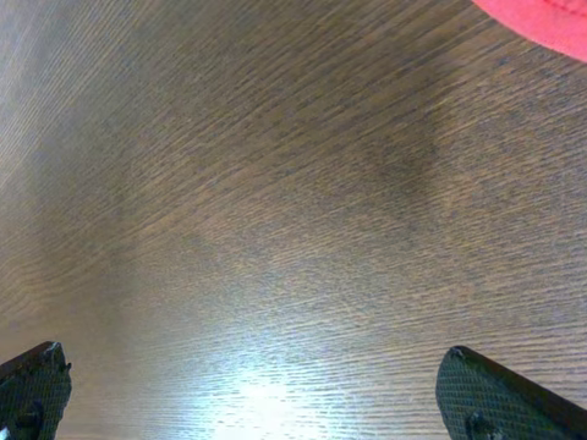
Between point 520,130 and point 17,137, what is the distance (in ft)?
1.074

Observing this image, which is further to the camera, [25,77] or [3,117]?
[3,117]

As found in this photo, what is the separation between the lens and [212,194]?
201mm

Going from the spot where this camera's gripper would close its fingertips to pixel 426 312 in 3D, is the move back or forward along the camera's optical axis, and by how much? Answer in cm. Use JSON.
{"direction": "forward", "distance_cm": 6.8}

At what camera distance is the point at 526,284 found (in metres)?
0.142

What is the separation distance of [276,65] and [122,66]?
0.330 ft

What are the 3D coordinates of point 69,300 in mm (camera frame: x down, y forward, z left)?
(66, 308, 184)

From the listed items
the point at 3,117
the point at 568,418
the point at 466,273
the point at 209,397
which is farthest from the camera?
the point at 3,117

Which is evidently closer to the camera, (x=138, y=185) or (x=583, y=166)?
(x=583, y=166)

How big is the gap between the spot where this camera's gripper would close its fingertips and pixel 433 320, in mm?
93

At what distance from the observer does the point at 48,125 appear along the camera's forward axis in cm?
26.1

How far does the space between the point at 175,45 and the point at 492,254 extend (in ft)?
0.544

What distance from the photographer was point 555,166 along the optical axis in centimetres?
13.0

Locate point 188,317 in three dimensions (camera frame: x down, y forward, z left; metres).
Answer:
(0.059, 0.236, 0.064)

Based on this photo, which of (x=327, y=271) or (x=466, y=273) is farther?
(x=327, y=271)

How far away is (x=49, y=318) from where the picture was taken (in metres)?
0.335

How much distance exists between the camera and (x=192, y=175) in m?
0.205

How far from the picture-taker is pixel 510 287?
145 millimetres

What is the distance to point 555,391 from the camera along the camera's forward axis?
0.147 meters

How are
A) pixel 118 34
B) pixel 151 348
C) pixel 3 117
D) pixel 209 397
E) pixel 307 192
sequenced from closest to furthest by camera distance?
1. pixel 307 192
2. pixel 118 34
3. pixel 209 397
4. pixel 151 348
5. pixel 3 117

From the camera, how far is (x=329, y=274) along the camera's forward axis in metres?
0.179

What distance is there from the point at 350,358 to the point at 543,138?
4.58 inches

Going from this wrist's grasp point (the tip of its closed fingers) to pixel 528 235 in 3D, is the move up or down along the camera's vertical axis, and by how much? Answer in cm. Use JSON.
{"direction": "up", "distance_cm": 2.9}

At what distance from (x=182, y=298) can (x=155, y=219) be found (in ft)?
0.165

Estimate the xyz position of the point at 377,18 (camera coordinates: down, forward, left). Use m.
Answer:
(-0.071, 0.143, -0.029)

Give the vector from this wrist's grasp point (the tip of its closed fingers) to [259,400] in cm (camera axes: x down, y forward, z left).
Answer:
(6.7, 12.8, 0.9)

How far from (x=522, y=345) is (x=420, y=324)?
0.113 feet
